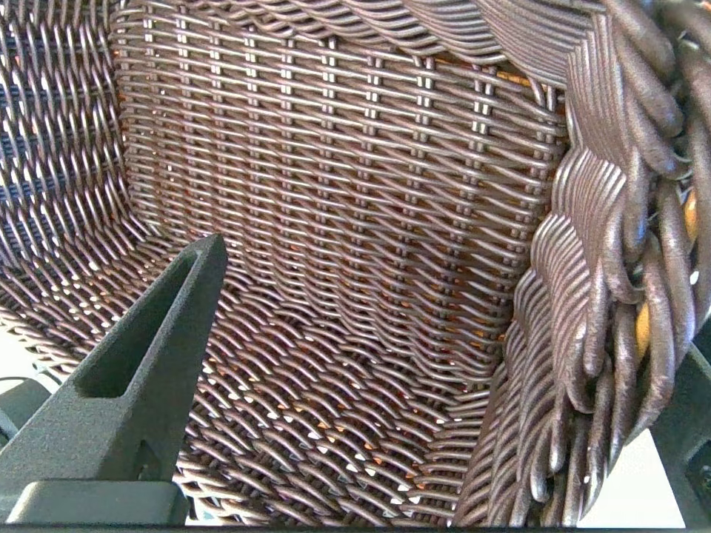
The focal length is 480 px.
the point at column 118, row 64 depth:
0.296 meters
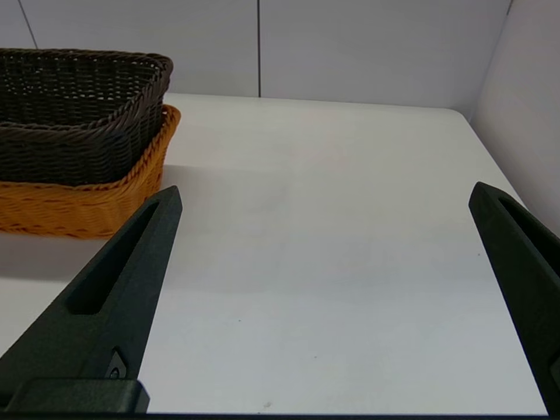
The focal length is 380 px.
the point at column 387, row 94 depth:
0.663 meters
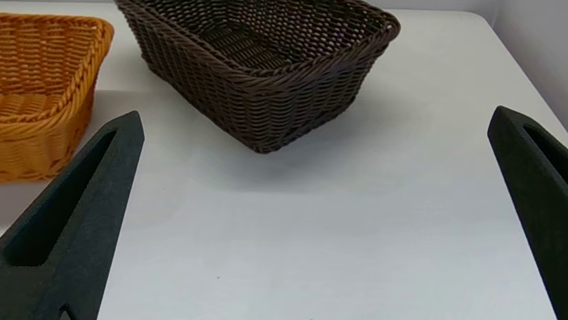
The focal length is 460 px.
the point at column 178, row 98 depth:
0.491 meters
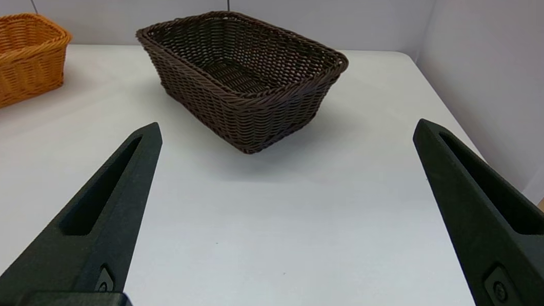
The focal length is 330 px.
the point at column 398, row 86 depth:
0.560 meters
